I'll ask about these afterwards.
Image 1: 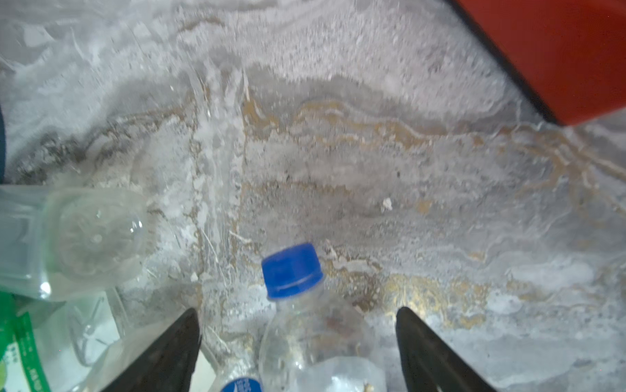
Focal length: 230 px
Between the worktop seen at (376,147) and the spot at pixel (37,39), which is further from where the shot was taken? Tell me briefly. The spot at pixel (37,39) is more distant.
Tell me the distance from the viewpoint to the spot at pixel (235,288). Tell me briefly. Depth: 6 in.
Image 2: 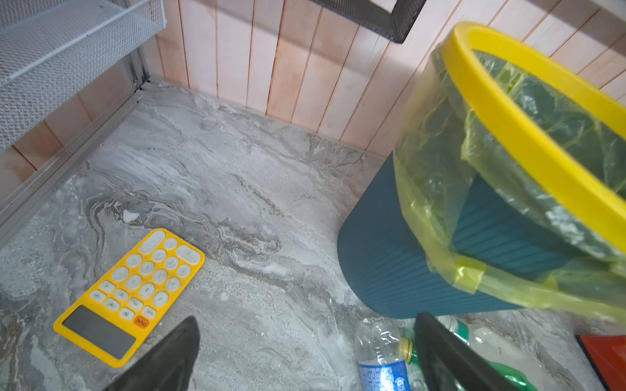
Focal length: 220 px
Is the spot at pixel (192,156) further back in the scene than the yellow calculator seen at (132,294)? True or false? true
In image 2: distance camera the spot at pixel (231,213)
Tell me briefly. 15 in.
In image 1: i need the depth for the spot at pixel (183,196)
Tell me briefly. About 6 in from the camera.
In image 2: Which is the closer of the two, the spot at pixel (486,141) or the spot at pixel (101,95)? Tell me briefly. The spot at pixel (486,141), by the look of it.
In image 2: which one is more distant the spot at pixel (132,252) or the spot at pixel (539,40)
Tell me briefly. My answer is the spot at pixel (539,40).
